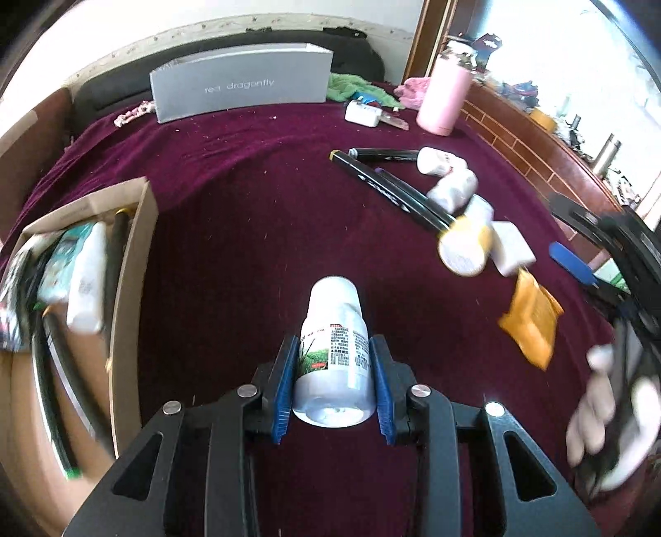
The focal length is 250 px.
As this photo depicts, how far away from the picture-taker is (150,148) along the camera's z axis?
0.233 m

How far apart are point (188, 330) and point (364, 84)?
1.694ft

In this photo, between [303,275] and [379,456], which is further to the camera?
[303,275]

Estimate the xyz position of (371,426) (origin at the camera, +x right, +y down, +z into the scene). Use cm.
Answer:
(2.2, 8.1, 12.3)

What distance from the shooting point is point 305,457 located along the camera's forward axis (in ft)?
0.358

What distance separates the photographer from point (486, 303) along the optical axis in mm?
179

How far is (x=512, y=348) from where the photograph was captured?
0.160 m

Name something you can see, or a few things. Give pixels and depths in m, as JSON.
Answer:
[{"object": "grey box", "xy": [244, 82], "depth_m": 0.273}, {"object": "cardboard box", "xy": [134, 264], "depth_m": 0.129}, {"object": "white charger", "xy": [363, 114], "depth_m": 0.302}, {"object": "pink flask", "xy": [443, 99], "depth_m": 0.295}, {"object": "green cloth", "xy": [354, 89], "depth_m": 0.367}, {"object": "white bottle", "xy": [333, 313], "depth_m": 0.113}]

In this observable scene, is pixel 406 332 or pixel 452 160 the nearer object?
pixel 406 332

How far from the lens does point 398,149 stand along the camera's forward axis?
26.5 cm

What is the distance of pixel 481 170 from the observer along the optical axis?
0.307 m

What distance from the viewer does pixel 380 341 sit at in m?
0.109

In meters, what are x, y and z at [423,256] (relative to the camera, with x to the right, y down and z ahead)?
(0.074, -0.019, 0.194)

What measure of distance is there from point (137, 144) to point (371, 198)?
0.327 metres

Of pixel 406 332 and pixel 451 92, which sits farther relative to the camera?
pixel 451 92

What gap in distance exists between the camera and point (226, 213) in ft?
0.624

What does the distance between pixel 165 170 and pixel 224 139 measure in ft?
0.274

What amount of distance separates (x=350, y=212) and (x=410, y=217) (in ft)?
0.185
